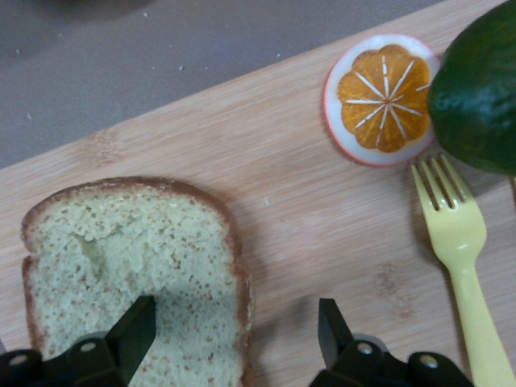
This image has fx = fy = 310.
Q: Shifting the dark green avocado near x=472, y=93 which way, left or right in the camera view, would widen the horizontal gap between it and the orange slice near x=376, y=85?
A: Right
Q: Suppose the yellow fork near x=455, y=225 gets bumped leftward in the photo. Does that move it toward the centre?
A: Yes
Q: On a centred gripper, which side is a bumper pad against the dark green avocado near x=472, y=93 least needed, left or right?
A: Left
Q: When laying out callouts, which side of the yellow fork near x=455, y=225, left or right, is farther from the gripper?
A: Right
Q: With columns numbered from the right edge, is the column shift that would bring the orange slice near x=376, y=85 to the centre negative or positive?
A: Positive
